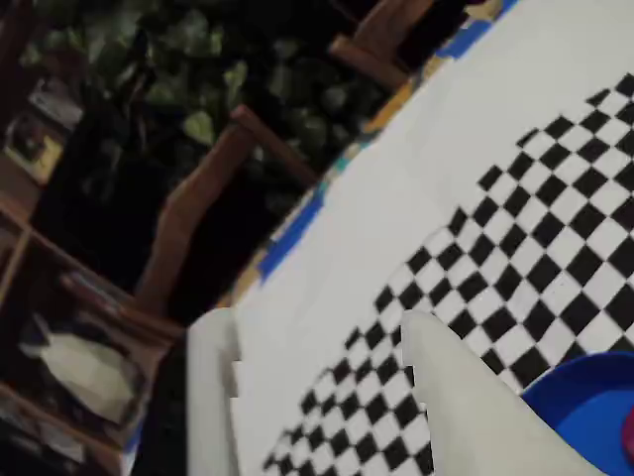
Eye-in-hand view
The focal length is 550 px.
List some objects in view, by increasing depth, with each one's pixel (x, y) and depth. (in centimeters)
1. blue bowl: [587, 401]; 22.6 cm
2. wooden chair: [371, 50]; 63.8 cm
3. wooden chair: [183, 210]; 82.9 cm
4. green leafy plant: [166, 76]; 91.5 cm
5. wooden shelf: [24, 239]; 119.3 cm
6. wooden shelf: [20, 194]; 122.7 cm
7. wooden shelf: [108, 456]; 124.8 cm
8. white vase: [97, 375]; 127.5 cm

